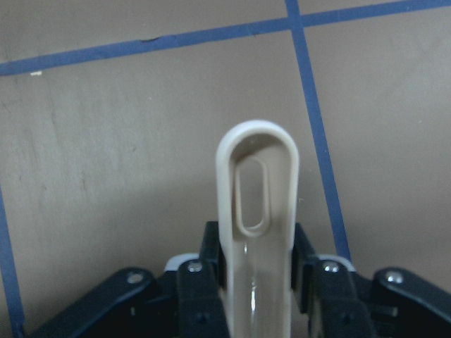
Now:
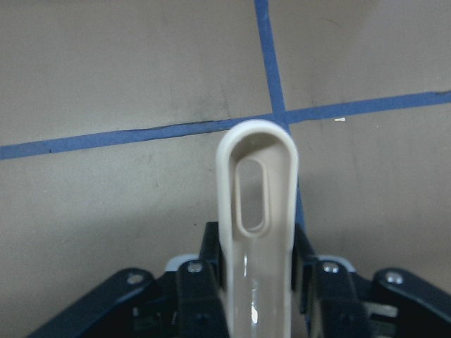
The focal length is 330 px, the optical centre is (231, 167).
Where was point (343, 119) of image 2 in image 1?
[42, 73]
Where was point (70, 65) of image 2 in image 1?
out of view
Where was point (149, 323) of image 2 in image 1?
on the gripper
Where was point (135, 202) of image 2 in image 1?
out of view
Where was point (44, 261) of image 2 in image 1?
out of view
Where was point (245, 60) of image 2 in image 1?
out of view
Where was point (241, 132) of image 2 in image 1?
moved
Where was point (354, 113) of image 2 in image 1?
[53, 66]
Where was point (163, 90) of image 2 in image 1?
out of view
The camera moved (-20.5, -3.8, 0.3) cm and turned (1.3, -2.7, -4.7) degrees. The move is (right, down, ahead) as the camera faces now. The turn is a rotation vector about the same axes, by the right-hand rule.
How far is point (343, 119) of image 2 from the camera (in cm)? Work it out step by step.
In image 1: (42, 73)
Lens distortion: small
Corrected for the turn = (42, 73) rotated by (-1.3, 2.7, 4.7) degrees = (71, 69)
Parallax in x = 71 - 343 = -272 px
Pixels from centre = 71 - 231 = -160 px
Depth = (focal length * move right - pixels from centre * move ahead) / parallax = (330 * (-20.5) - (-160) * 0.3) / (-272) = (-6765 - (-48)) / (-272) = -6717 / (-272) = 24.7 cm
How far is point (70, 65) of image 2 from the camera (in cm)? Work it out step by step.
In image 1: out of view, so can't triangulate
Estimated depth ~ 24.5 cm
